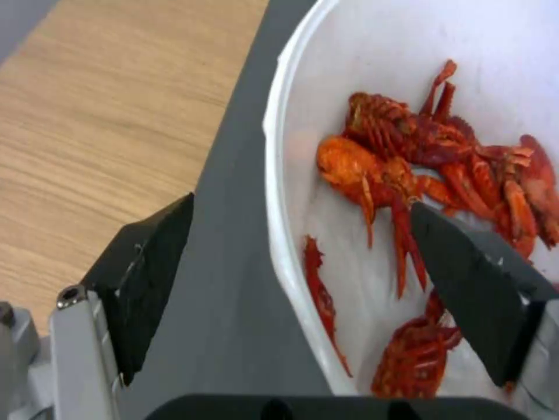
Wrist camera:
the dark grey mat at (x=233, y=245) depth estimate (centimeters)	20.5
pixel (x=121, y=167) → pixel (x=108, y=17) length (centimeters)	15.1
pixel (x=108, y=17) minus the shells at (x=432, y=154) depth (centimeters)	9.9
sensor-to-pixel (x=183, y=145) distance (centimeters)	23.8
